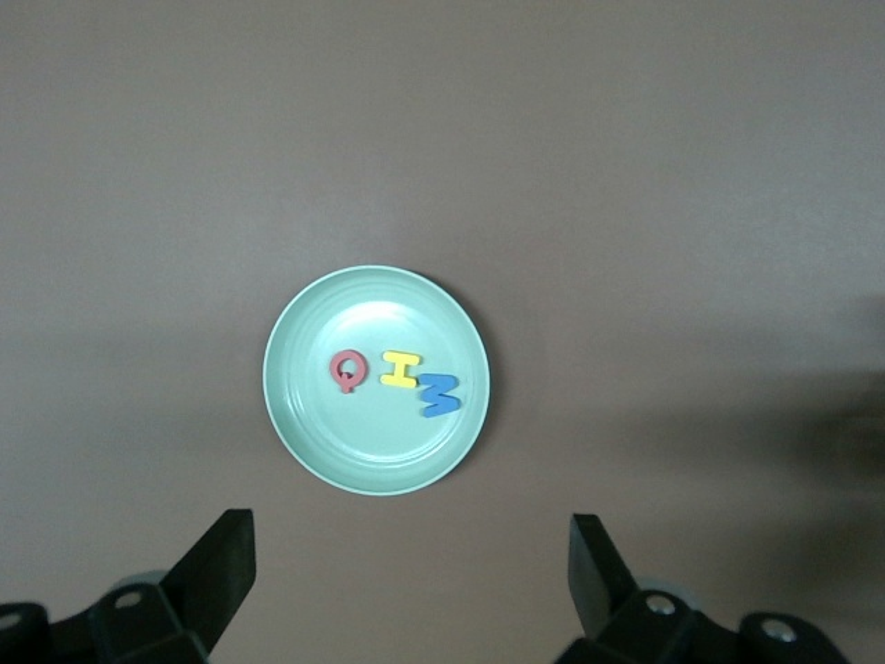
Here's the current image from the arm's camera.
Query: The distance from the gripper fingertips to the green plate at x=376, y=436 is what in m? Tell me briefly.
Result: Around 0.32 m, I'd say.
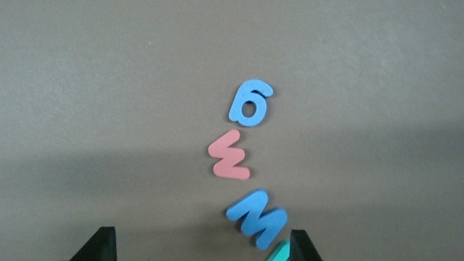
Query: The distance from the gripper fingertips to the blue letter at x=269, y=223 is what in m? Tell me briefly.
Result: Around 0.06 m, I'd say.
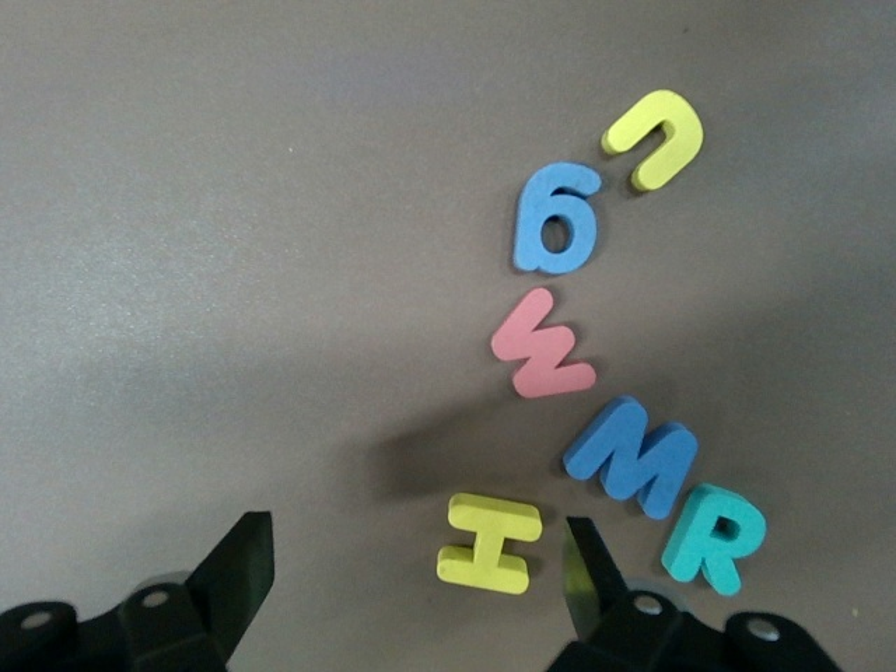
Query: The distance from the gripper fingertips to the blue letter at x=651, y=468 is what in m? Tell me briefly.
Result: Around 0.08 m, I'd say.
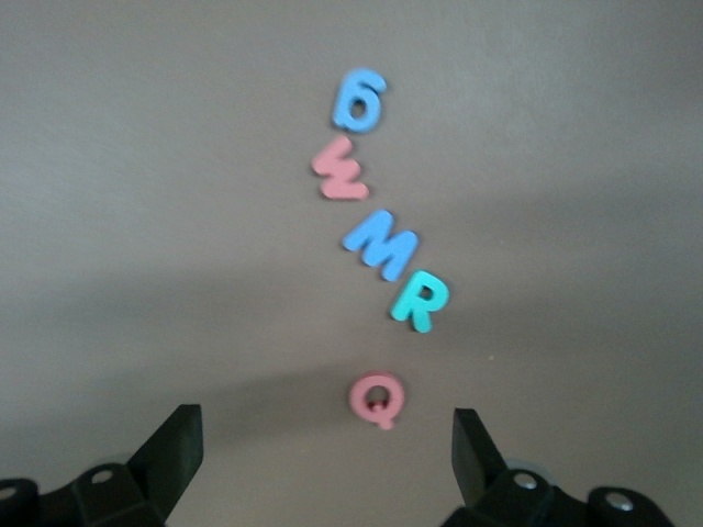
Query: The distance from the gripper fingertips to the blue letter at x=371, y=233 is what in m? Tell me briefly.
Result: Around 0.12 m, I'd say.
